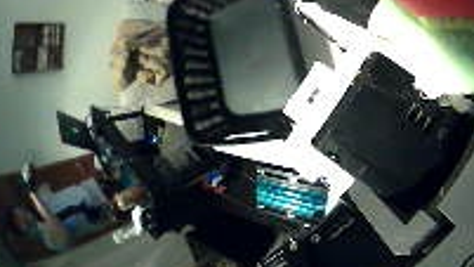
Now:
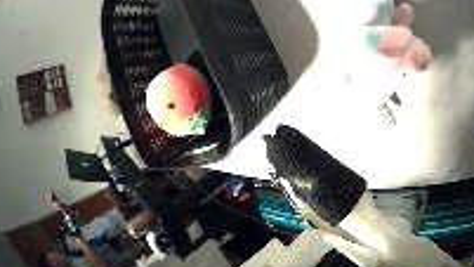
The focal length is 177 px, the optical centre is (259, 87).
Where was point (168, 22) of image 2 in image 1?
[221, 30]
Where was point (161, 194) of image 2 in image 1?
[150, 173]
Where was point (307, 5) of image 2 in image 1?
[335, 59]
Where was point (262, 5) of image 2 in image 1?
[307, 49]
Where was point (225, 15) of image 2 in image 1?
[297, 58]
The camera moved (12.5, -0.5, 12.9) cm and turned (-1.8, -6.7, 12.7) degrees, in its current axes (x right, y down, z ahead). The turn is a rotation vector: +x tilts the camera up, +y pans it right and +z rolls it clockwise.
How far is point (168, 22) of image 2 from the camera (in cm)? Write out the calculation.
Match in image 1: (221, 30)
Lens distortion: too large to triangulate
Estimated depth ≈ 36.9 cm
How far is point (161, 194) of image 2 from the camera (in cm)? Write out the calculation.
Match in image 1: (150, 173)
Lens distortion: too large to triangulate
Estimated depth ≈ 70.8 cm
